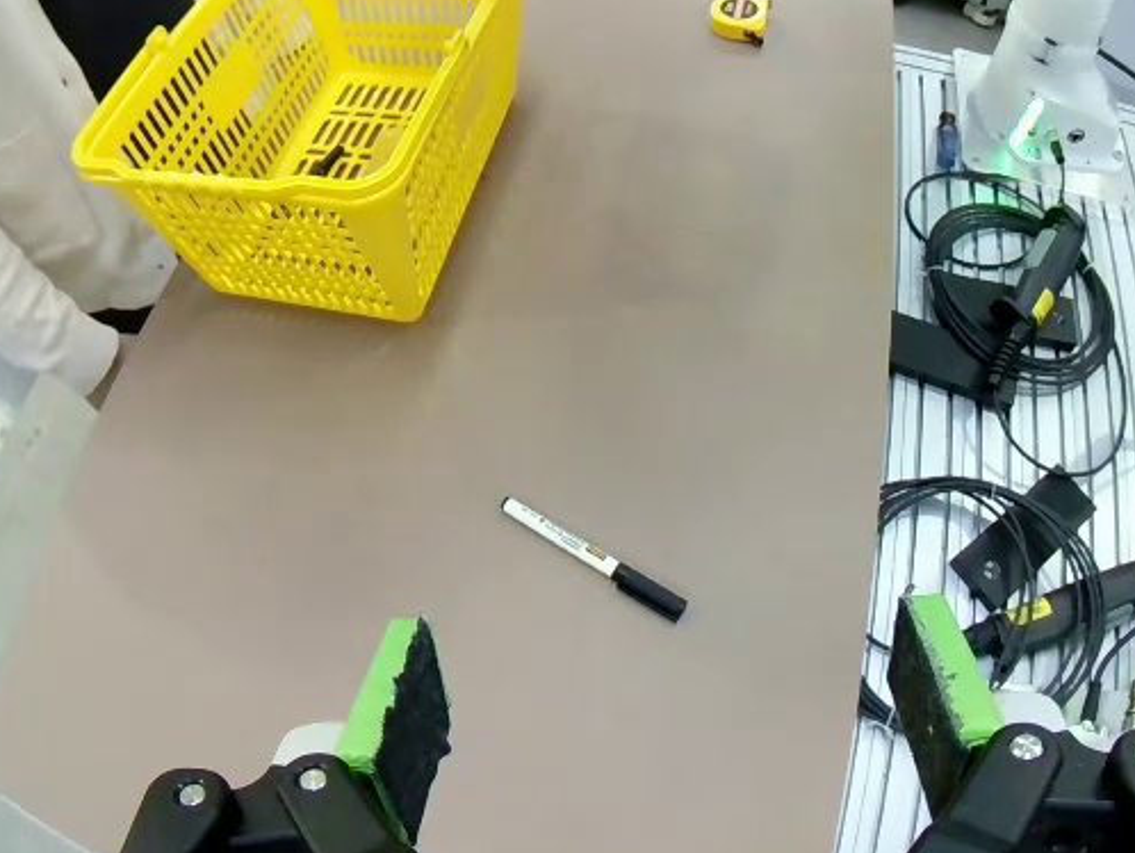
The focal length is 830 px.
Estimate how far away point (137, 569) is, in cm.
50.5
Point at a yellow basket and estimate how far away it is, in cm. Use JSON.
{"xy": [349, 23], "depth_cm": 71.0}
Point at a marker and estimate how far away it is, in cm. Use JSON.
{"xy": [632, 582], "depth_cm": 50.3}
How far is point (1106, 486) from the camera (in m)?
0.702
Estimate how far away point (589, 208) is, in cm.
67.0
